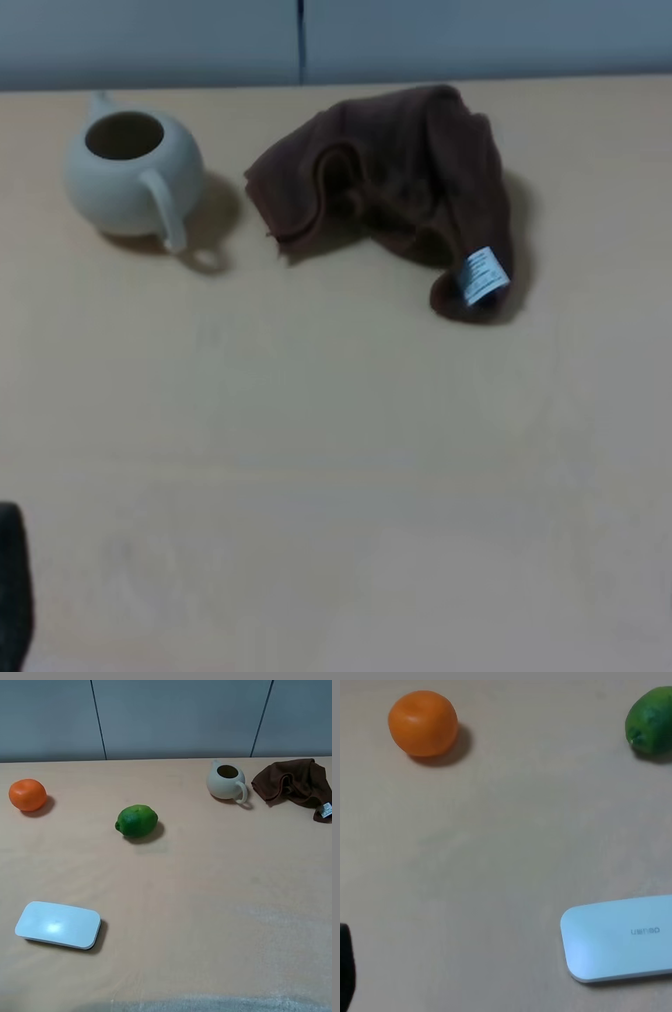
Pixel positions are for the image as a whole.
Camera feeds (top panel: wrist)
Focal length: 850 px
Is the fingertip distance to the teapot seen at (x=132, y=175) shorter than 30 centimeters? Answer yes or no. no
